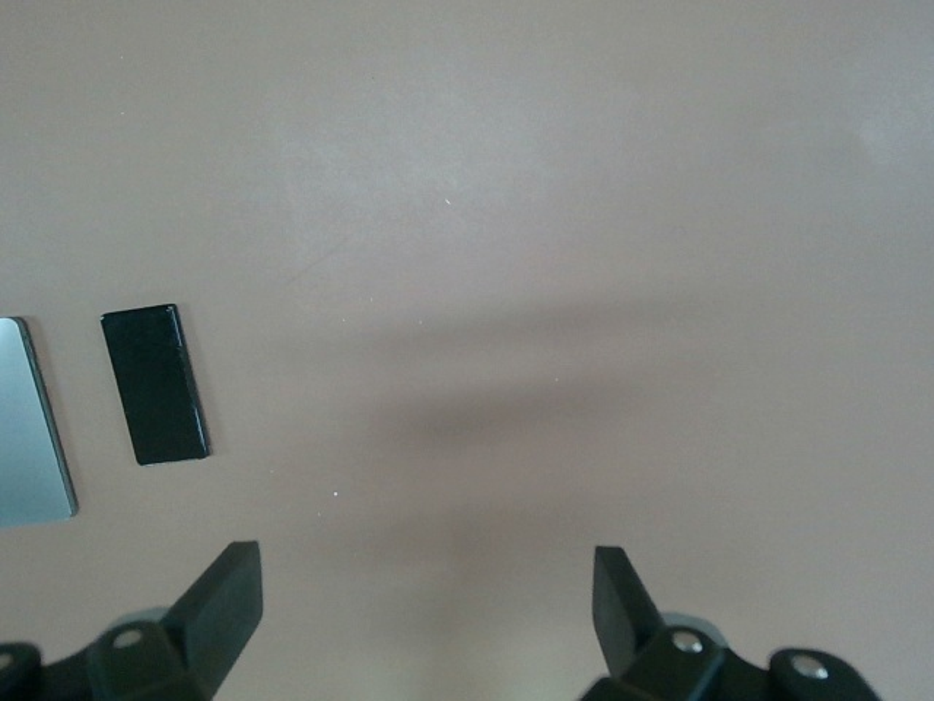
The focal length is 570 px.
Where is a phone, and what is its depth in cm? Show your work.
Position in the image: (148, 346)
Edges: (137, 309), (174, 461)
Span in pixels = sqrt((174 - 137)^2 + (461 - 309)^2) = 156 px
Actual span ≈ 15.7 cm
Depth = focal length * actual span / span in pixels = 570 * 15.7 / 156 = 57.4 cm
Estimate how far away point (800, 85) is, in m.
0.51
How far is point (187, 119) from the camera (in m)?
0.52
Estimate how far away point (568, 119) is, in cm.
51.8
